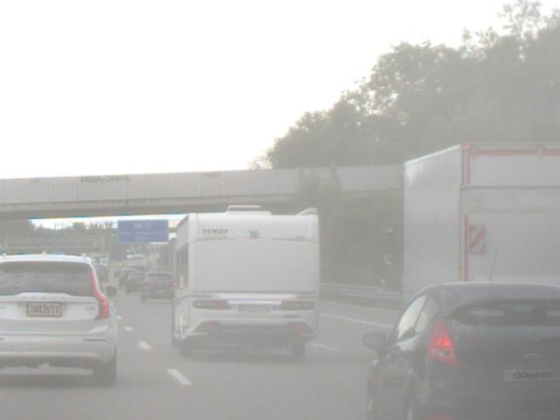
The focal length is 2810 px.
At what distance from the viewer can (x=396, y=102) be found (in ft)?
141

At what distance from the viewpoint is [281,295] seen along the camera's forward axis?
4697 cm

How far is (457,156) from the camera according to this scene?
43.0 m

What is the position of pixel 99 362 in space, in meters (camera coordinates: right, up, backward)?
(-2.26, -1.91, -35.19)

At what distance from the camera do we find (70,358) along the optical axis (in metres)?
35.0

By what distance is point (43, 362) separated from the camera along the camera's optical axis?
3500cm

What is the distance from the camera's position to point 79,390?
115 ft

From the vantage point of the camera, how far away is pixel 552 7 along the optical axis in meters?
43.0

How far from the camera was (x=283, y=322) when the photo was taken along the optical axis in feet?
154

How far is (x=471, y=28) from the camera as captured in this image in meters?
42.7
